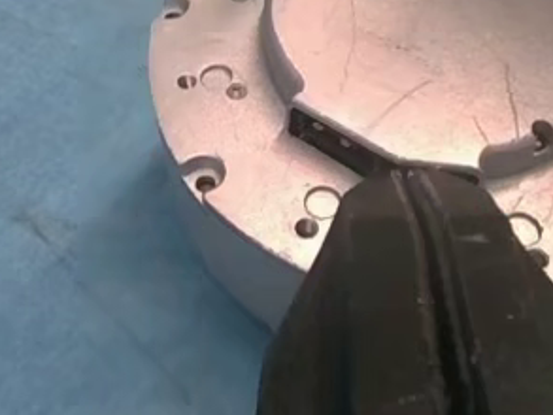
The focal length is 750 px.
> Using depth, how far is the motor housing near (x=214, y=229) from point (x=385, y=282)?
Roughly 1.7 in.
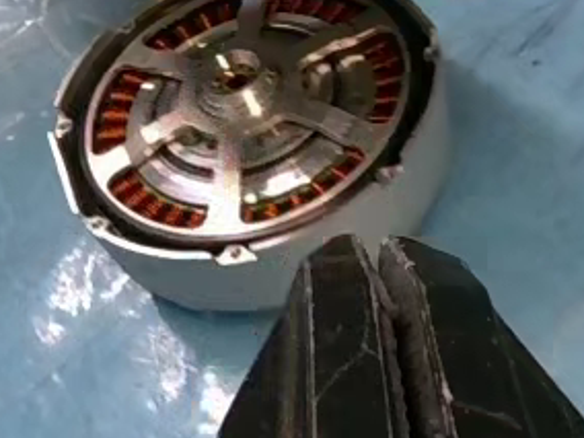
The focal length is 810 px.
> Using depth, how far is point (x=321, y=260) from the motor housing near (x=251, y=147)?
Roughly 3.6 in.
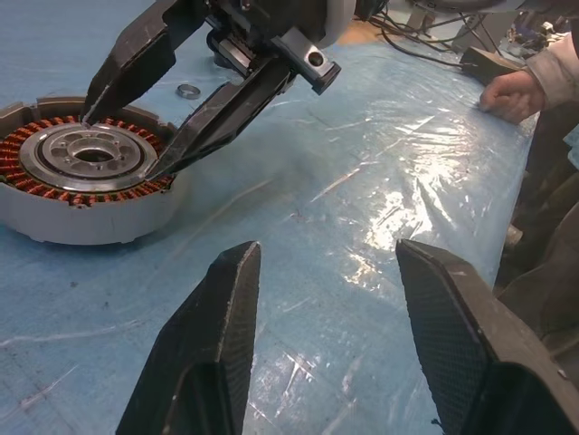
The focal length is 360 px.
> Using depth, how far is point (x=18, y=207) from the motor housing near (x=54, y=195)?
Roughly 0.5 in.
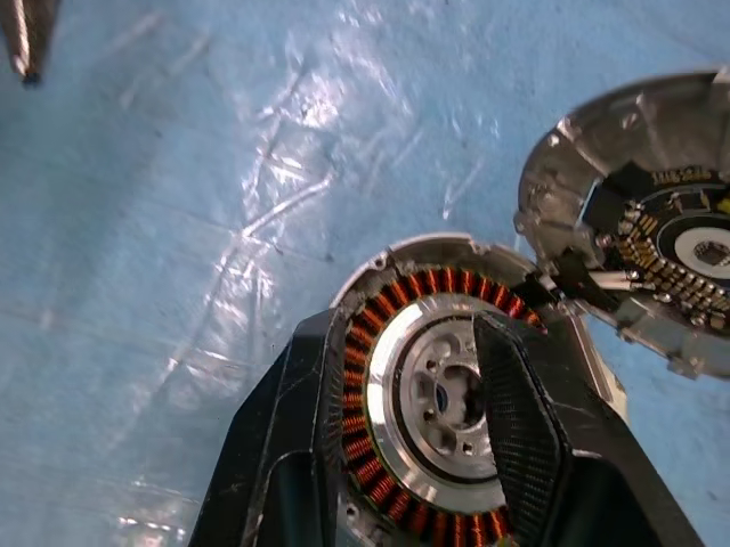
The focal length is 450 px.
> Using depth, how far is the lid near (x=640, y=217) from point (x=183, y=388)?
Roughly 5.2 in.
